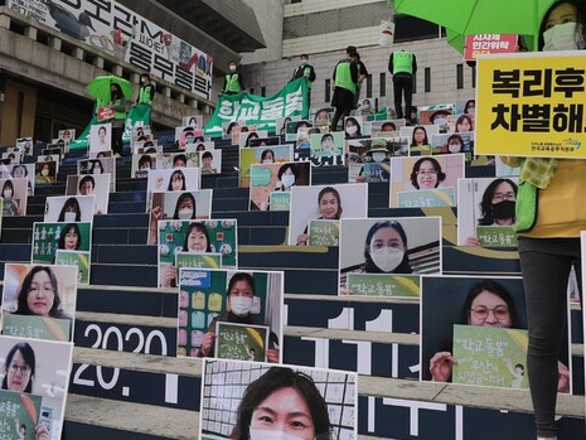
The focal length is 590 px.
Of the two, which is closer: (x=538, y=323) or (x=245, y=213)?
(x=538, y=323)

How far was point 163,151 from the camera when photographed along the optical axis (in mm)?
11332

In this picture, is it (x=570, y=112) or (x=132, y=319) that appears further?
(x=132, y=319)

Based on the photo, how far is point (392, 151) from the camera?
888 cm

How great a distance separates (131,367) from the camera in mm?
3234

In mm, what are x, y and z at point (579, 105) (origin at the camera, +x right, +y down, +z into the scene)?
(988, -396, 1939)

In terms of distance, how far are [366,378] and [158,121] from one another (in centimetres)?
2005

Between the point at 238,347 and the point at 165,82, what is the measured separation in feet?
69.5

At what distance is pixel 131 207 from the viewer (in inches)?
307

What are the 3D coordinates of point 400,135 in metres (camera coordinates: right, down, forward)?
(1.81, -1.42, 9.66)

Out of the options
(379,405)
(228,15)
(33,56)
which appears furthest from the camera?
(228,15)

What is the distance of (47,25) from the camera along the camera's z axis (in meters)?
18.6

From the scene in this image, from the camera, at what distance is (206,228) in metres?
4.78

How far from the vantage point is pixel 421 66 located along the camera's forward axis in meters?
22.9

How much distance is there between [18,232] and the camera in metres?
7.35

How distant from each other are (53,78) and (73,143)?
232 inches

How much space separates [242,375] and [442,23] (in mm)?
1968

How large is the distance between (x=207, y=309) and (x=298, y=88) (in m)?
10.7

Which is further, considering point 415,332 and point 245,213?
point 245,213

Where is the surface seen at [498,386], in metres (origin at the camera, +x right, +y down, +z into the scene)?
(0.94, 0.76, 2.64)

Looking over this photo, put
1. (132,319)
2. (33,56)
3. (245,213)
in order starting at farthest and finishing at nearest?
(33,56)
(245,213)
(132,319)

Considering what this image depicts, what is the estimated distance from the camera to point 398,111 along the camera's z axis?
12.4 m

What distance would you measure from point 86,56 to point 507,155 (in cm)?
1989
